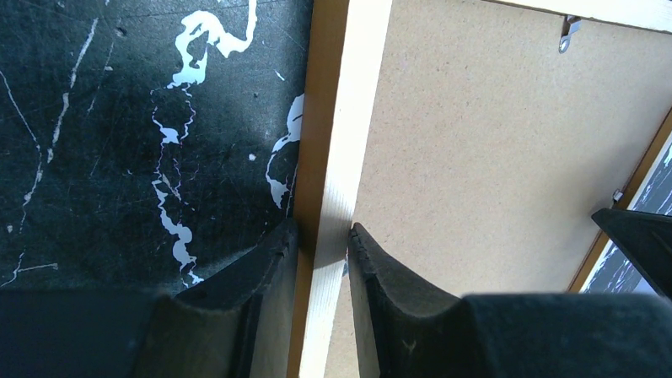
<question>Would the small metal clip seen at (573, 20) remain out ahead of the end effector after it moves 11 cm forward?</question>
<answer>no</answer>
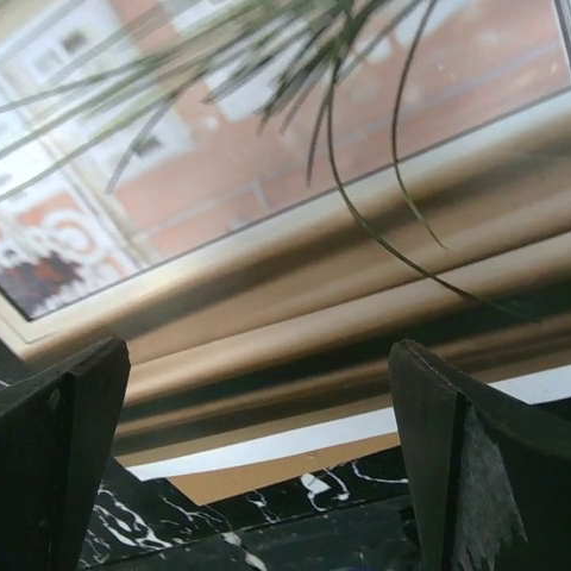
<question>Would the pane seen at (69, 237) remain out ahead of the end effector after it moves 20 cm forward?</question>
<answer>no</answer>
